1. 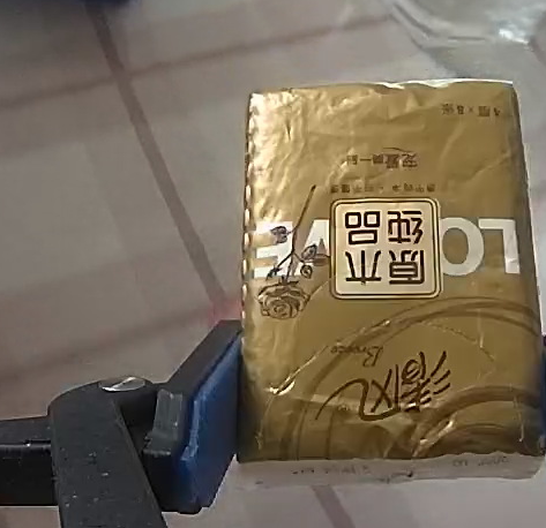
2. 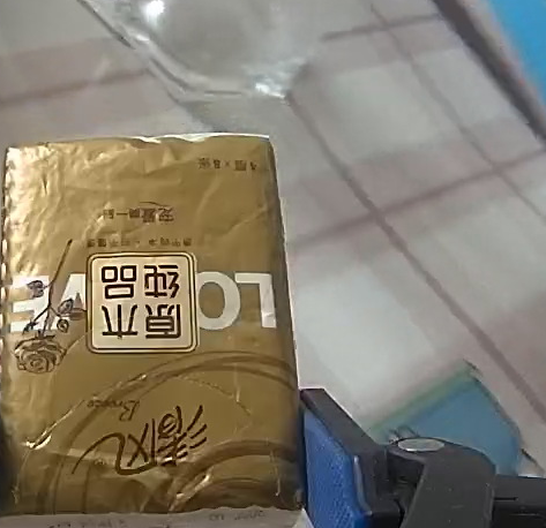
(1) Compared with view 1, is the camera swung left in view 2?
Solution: no
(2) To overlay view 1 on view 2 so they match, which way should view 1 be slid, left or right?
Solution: left
